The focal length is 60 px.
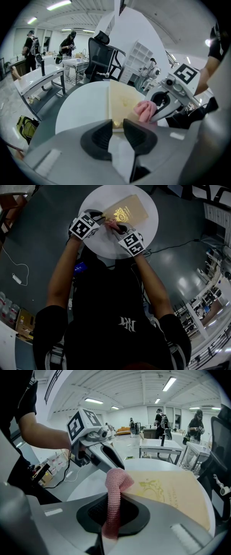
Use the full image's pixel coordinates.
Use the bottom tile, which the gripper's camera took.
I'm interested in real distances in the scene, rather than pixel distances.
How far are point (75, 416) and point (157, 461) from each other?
0.333m

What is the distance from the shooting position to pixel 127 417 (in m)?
4.488

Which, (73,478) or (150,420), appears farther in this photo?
(150,420)

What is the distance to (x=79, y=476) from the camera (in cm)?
159.5

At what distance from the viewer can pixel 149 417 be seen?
387.4 centimetres

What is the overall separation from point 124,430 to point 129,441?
2331 mm

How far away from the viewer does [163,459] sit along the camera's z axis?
3.187 feet

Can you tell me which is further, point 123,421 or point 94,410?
point 123,421

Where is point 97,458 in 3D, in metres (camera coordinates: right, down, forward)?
(-0.041, -0.009, 0.126)

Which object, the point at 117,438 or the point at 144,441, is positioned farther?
the point at 117,438

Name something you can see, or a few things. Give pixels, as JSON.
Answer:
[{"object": "pink knitted cloth", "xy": [115, 490]}]

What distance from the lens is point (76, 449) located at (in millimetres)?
128

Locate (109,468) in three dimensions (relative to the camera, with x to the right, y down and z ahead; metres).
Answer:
(-0.014, 0.013, 0.131)

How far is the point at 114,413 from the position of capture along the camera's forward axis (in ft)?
14.784

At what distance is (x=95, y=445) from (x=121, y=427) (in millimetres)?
6163

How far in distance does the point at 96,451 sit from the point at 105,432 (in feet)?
0.213

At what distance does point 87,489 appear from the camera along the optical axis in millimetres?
198

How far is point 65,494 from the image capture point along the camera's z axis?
1095 mm
